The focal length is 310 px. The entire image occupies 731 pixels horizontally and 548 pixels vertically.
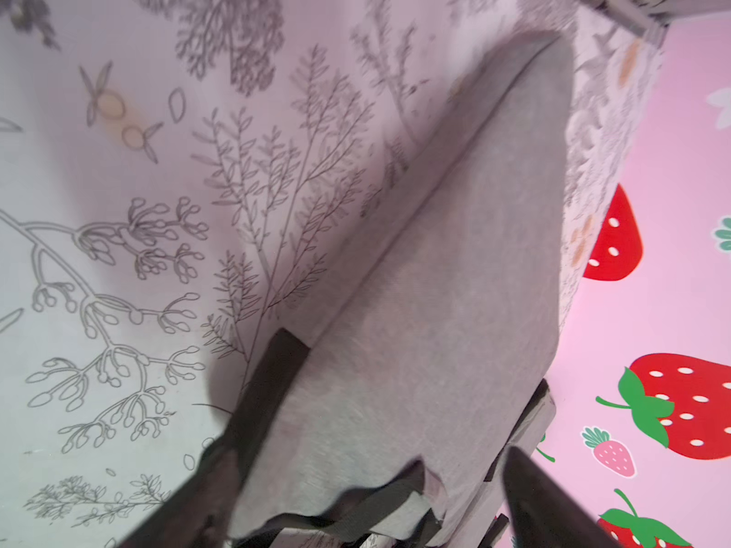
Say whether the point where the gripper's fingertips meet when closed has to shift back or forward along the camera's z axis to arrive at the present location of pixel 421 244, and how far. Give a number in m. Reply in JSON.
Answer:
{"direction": "forward", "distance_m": 0.060}

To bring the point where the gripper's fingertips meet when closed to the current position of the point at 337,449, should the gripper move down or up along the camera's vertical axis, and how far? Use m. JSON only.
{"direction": "down", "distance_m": 0.035}

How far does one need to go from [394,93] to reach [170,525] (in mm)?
170

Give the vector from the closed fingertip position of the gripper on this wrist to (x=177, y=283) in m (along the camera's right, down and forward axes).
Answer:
(-0.077, -0.050, 0.029)

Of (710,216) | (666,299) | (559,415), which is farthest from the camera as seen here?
(559,415)

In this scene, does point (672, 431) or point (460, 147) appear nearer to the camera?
point (460, 147)

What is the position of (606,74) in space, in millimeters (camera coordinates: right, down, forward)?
(230, -178, 290)

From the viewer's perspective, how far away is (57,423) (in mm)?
111

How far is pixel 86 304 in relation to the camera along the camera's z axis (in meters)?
0.106

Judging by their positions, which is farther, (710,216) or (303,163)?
(710,216)

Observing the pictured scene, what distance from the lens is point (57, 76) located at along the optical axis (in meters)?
0.087

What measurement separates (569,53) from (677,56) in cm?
35.1

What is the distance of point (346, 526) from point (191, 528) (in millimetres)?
159

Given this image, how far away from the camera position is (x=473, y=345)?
213mm

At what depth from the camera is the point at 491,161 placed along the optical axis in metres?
0.172

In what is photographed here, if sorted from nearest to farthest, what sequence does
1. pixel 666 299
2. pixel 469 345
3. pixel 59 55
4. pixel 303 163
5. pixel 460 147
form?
pixel 59 55 → pixel 303 163 → pixel 460 147 → pixel 469 345 → pixel 666 299

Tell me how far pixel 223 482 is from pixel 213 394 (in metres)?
0.073

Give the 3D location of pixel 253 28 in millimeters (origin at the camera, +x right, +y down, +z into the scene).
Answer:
(-39, -80, 110)

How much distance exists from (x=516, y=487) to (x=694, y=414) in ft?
2.045

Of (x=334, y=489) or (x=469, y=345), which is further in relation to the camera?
(x=469, y=345)

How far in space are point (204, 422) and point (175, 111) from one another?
12.8cm

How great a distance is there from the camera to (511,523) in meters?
0.085

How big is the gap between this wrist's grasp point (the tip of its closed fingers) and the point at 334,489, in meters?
0.102

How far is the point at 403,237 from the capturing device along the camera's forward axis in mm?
150

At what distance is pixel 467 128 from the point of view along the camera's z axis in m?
0.166

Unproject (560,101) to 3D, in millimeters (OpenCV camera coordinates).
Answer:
(132, -109, 206)

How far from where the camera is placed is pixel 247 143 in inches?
4.78
